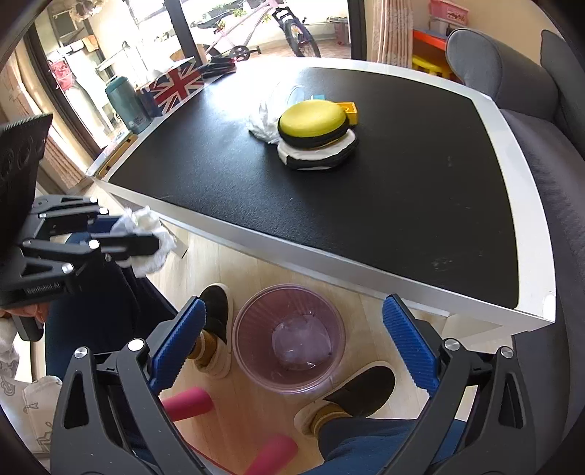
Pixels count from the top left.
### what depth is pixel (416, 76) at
Its depth is about 35.7 cm.

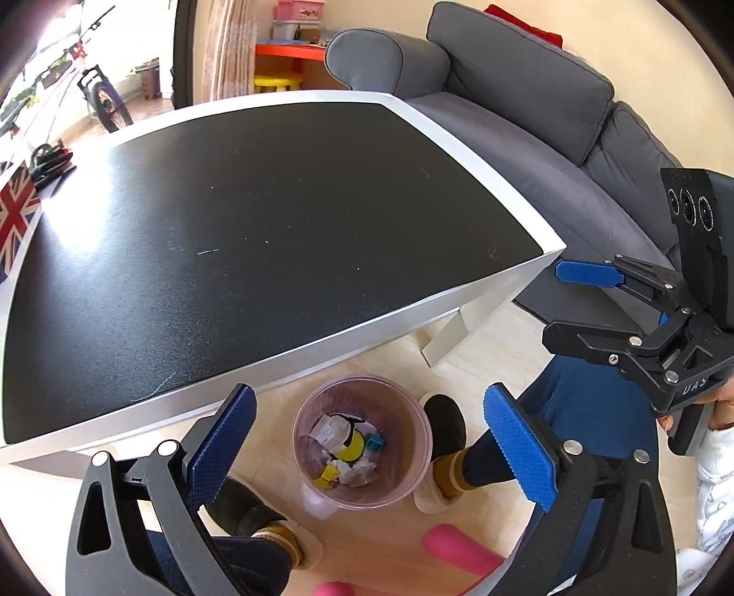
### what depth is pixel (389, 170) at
Its depth is about 31.5 cm.

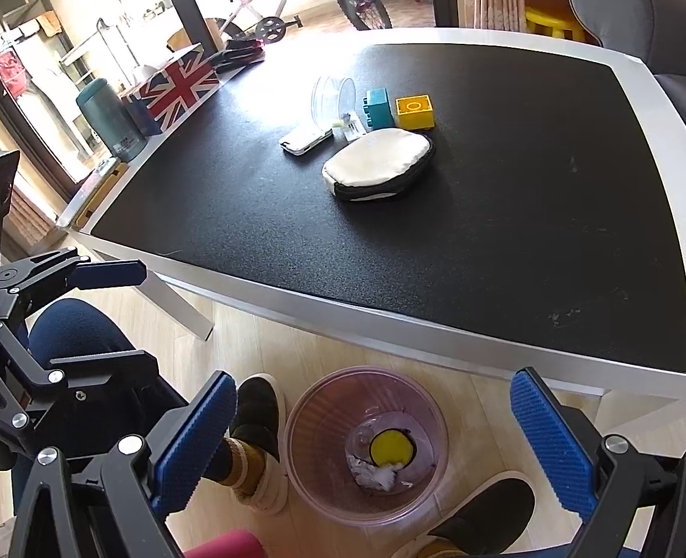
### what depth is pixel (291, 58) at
Its depth is about 51.6 cm.

